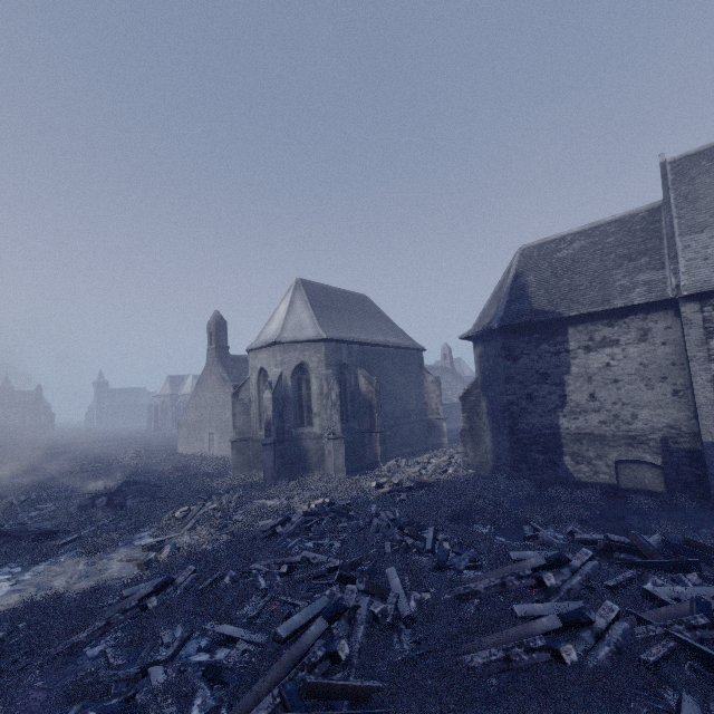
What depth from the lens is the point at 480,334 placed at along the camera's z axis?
60.6 feet

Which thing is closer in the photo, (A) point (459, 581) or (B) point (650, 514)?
(A) point (459, 581)

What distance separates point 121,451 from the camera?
4041 centimetres

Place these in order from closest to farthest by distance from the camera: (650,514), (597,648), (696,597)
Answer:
1. (597,648)
2. (696,597)
3. (650,514)

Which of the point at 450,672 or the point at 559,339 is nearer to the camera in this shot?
the point at 450,672

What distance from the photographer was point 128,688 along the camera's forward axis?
5.30 m

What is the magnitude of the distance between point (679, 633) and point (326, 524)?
8.60 metres

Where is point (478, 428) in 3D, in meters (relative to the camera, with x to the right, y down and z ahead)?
(6.37, 3.79, 18.80)

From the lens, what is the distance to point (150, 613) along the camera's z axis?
7.15 metres

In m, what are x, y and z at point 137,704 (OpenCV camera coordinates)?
(-3.13, 4.95, 5.09)

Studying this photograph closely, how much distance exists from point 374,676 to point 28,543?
12.5m

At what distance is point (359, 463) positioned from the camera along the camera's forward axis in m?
20.7

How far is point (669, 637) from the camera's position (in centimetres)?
533

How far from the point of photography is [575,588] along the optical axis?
692 centimetres

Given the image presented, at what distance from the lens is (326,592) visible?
752cm

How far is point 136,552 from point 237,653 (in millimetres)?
6760

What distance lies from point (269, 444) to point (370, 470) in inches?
239

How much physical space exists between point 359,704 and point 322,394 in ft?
49.4

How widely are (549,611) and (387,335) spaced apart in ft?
65.8

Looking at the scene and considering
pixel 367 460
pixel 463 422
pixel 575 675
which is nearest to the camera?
pixel 575 675

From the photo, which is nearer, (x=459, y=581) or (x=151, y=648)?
(x=151, y=648)

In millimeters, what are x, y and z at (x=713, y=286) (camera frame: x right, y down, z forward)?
(10905, -2167, 10922)

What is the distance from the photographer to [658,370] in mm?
12508
